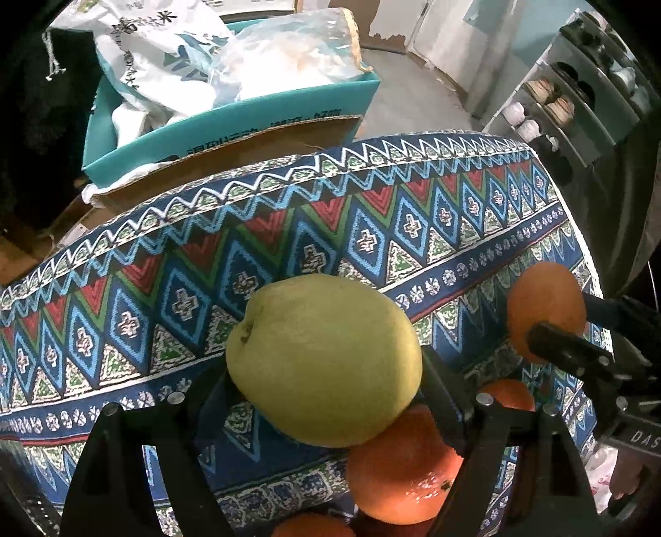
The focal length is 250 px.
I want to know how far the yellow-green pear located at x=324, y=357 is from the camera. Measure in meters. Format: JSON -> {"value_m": 0.072}
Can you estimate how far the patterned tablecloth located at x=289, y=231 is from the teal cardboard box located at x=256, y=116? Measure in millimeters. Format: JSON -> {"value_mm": 170}
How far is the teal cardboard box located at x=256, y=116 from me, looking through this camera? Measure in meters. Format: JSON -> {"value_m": 0.209}
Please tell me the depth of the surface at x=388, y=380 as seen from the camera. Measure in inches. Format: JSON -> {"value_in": 3.0}
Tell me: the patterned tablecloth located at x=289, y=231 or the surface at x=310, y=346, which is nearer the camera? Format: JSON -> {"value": "surface at x=310, y=346"}
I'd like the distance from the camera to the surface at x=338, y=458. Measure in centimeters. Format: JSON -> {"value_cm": 11.6}
